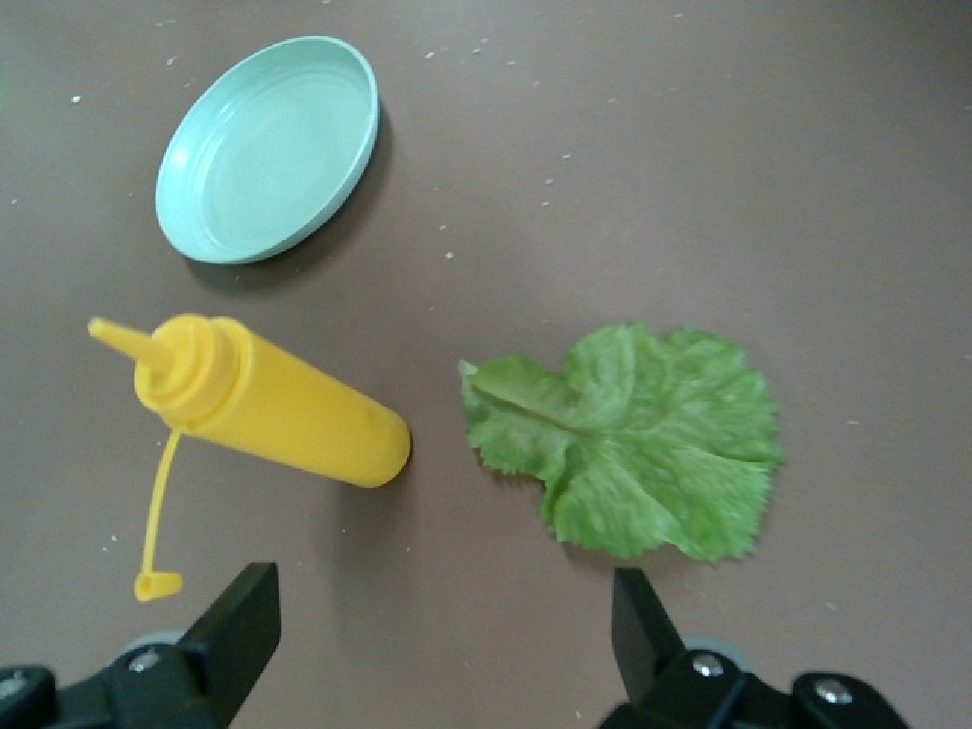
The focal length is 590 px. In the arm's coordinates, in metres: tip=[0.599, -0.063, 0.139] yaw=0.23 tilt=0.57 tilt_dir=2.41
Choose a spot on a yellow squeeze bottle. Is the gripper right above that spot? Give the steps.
Yellow squeeze bottle: at (272, 403)
Spot straight below the gripper: (565, 577)
Gap right in the picture ≈ -0.089 m
Gap up in the picture ≈ 0.068 m
Picture right, in the arm's axes = (cos(yaw), sin(yaw)) = (cos(0.23), sin(0.23)) = (0.974, 0.228)
Picture up, in the arm's axes = (-sin(yaw), cos(yaw)) = (-0.228, 0.974)
Move = gap right · picture right + gap up · picture up = -0.089 · (0.974, 0.228) + 0.068 · (-0.228, 0.974) = (-0.102, 0.046) m
Goal = tip + move = (0.599, -0.063) + (-0.102, 0.046) = (0.497, -0.017) m
Distance to move = √((-0.102)² + 0.046²) = 0.112 m
Lined up (within 0.02 m)? 0.112 ≥ 0.02, so no
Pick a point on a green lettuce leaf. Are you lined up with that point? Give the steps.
Green lettuce leaf: at (632, 438)
Spot straight below the gripper: (565, 577)
Gap right in the picture ≈ 0.039 m
Gap up in the picture ≈ 0.065 m
Picture right, in the arm's axes = (cos(yaw), sin(yaw)) = (cos(0.23), sin(0.23)) = (0.974, 0.228)
Picture up, in the arm's axes = (-sin(yaw), cos(yaw)) = (-0.228, 0.974)
Move = gap right · picture right + gap up · picture up = 0.039 · (0.974, 0.228) + 0.065 · (-0.228, 0.974) = (0.023, 0.072) m
Goal = tip + move = (0.599, -0.063) + (0.023, 0.072) = (0.622, 0.009) m
Distance to move = √(0.023² + 0.072²) = 0.076 m
Lined up (within 0.02 m)? 0.076 ≥ 0.02, so no
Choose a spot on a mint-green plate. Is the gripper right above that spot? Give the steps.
Mint-green plate: at (269, 149)
Spot straight below the gripper: (565, 577)
Gap right in the picture ≈ -0.220 m
Gap up in the picture ≈ 0.323 m
Picture right, in the arm's axes = (cos(yaw), sin(yaw)) = (cos(0.23), sin(0.23)) = (0.974, 0.228)
Picture up, in the arm's axes = (-sin(yaw), cos(yaw)) = (-0.228, 0.974)
Move = gap right · picture right + gap up · picture up = -0.220 · (0.974, 0.228) + 0.323 · (-0.228, 0.974) = (-0.288, 0.264) m
Goal = tip + move = (0.599, -0.063) + (-0.288, 0.264) = (0.311, 0.201) m
Distance to move = √((-0.288)² + 0.264²) = 0.391 m
Lined up (within 0.02 m)? 0.391 ≥ 0.02, so no
